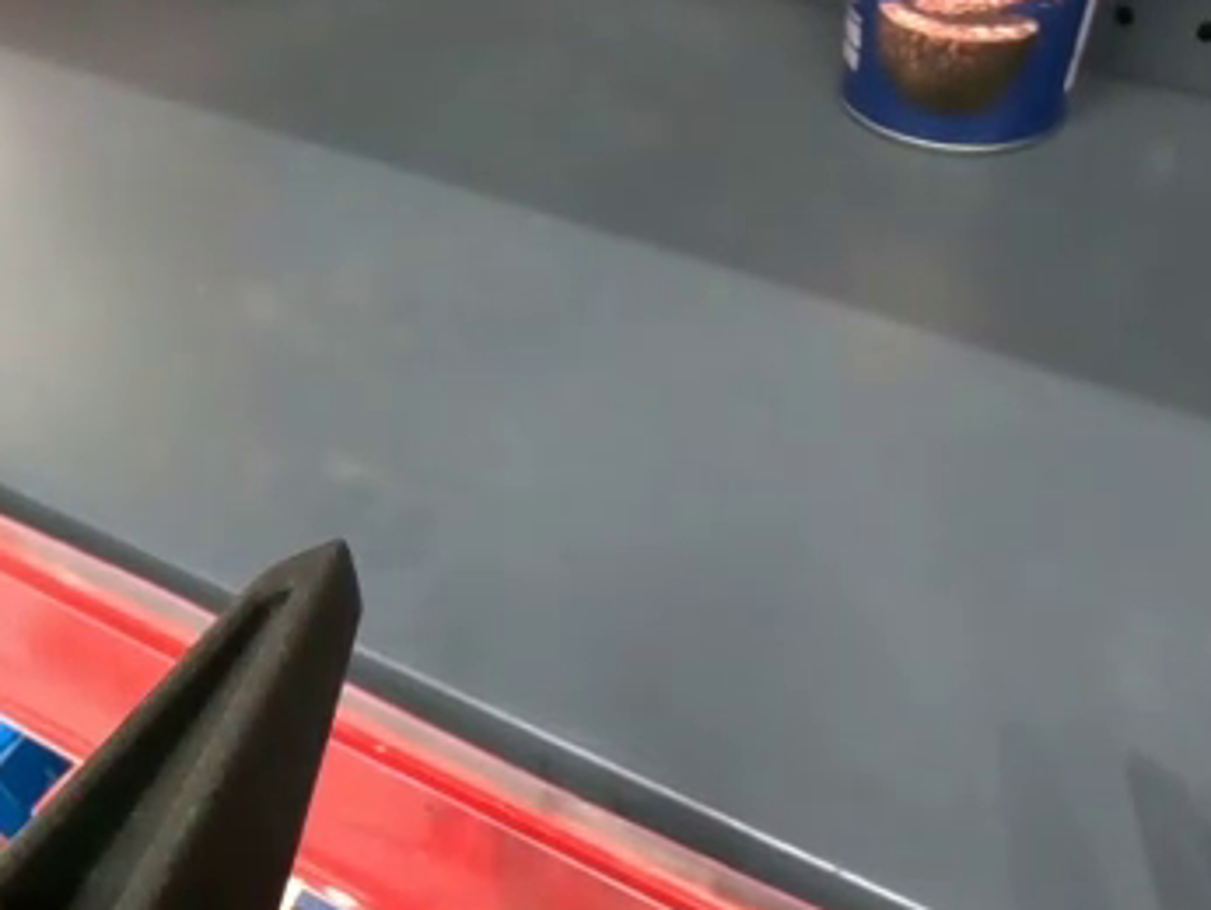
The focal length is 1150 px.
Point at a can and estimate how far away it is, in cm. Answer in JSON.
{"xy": [964, 57], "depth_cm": 29.0}
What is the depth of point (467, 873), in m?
0.184
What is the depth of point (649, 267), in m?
0.255
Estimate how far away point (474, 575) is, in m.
0.199
